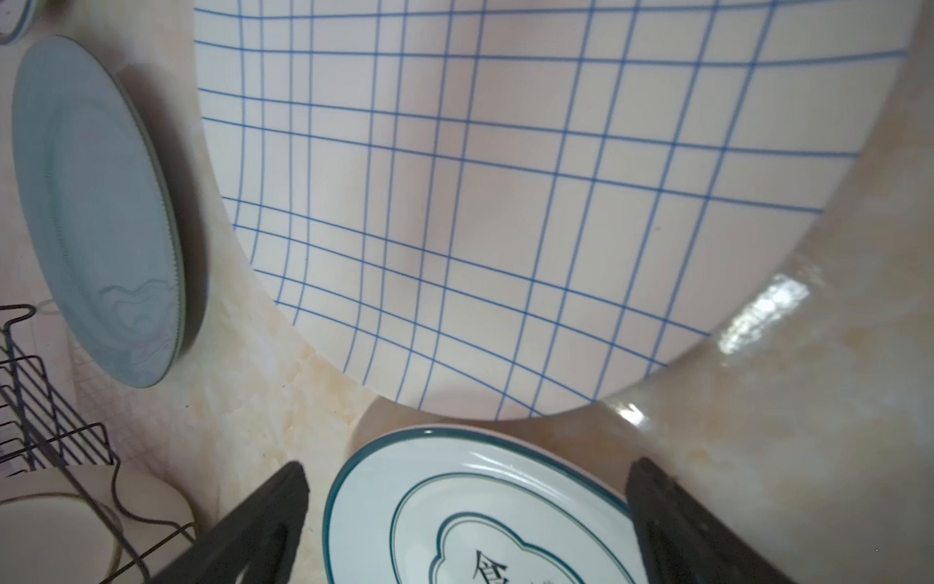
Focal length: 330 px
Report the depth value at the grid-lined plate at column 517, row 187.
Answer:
12 centimetres
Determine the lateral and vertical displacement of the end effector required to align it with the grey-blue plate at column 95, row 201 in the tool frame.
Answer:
27 centimetres to the left, 4 centimetres up
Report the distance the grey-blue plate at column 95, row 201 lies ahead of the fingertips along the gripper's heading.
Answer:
19 centimetres
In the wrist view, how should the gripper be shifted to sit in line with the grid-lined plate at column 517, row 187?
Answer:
2 centimetres to the right, 7 centimetres up
